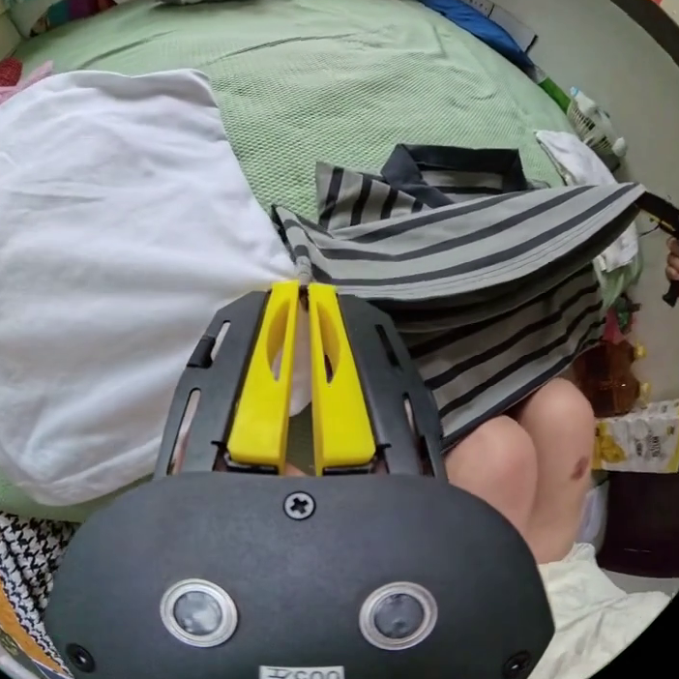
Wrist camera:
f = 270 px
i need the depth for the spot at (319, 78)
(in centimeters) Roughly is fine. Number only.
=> 36
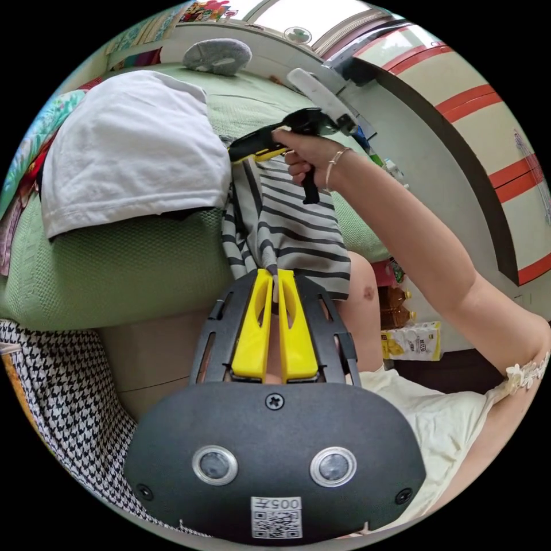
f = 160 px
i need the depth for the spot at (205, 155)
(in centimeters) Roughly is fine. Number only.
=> 19
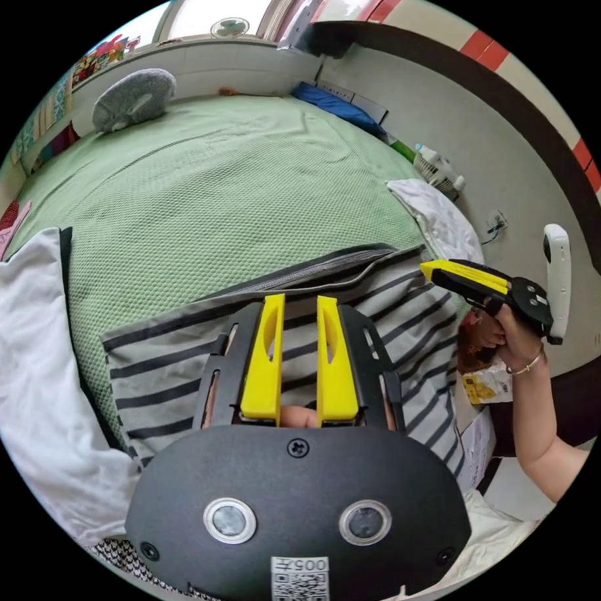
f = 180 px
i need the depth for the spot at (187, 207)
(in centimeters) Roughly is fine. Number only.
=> 27
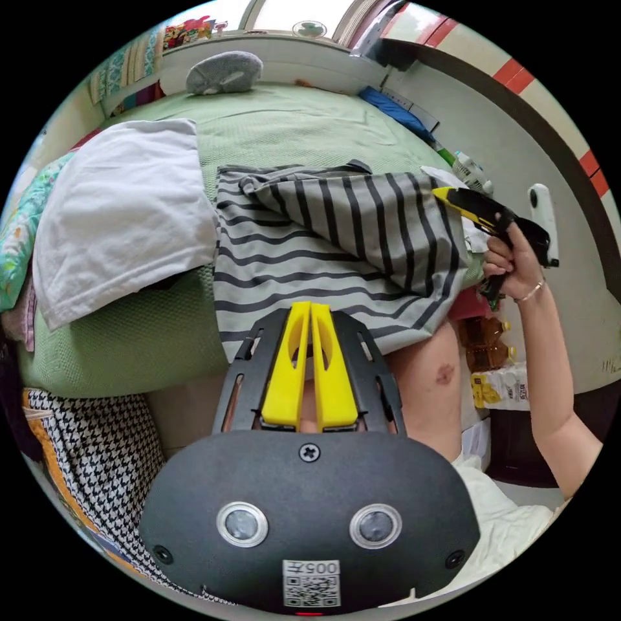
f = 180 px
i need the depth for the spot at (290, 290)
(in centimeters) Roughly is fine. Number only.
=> 25
